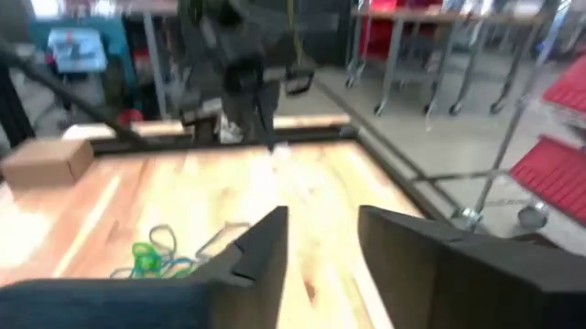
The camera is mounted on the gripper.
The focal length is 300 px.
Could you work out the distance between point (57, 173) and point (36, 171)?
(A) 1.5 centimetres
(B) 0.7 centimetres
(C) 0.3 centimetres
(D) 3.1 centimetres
D
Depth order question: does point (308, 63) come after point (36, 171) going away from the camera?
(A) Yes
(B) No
B
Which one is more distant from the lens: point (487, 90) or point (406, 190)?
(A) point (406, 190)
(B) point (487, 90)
B
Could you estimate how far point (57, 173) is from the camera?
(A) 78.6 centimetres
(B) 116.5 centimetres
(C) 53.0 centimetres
C
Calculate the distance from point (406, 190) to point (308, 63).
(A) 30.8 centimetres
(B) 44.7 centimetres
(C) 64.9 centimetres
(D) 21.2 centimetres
A
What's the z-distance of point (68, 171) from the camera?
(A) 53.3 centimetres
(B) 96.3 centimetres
A
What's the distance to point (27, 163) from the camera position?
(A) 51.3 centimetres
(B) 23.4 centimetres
A
